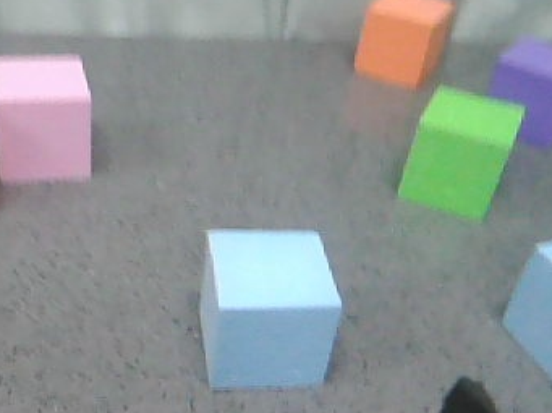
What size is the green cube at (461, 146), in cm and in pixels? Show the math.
Real span ≈ 8.1 cm
Endpoints: (442, 210), (478, 95)
Apparent span = sqrt((478 - 442)^2 + (210 - 95)^2) = 121 px
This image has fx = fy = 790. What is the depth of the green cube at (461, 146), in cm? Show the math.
Depth = focal length * real span / apparent span = 790 * 8.1 / 121 = 52.9 cm
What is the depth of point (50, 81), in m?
0.508
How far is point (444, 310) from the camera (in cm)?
46.6
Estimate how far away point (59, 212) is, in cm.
50.5
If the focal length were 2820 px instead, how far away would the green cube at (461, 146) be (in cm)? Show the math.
Depth = focal length * real span / apparent span = 2820 * 8.1 / 121 = 188.8 cm
